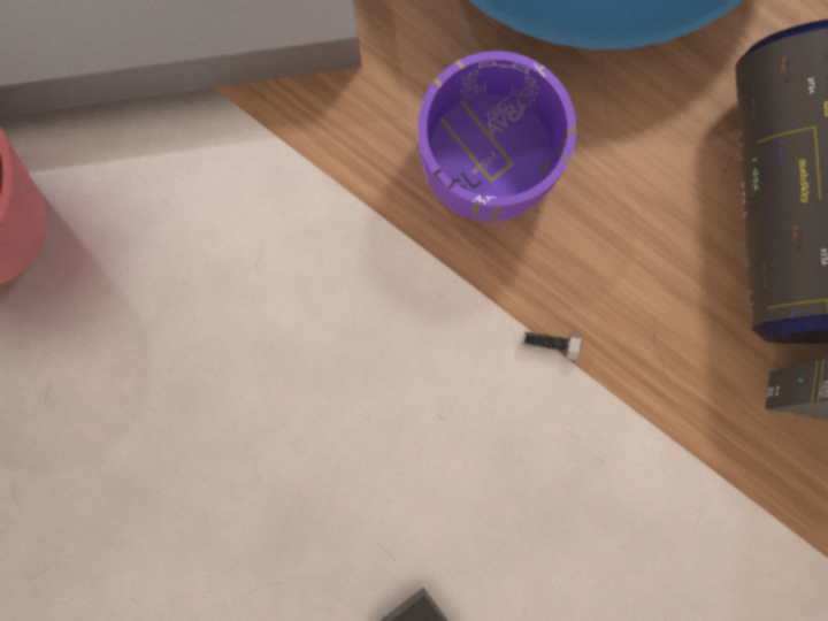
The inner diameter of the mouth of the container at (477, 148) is 5 cm.
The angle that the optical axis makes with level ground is 83°.
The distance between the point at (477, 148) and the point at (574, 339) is 9 cm.
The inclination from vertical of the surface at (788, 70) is 42°.
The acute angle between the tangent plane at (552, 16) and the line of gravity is 46°.
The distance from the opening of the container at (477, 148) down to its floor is 4 cm.
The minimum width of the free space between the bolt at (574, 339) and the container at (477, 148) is 4 cm.
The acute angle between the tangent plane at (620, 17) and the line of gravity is 49°.
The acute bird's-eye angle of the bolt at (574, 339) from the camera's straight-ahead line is 83°.
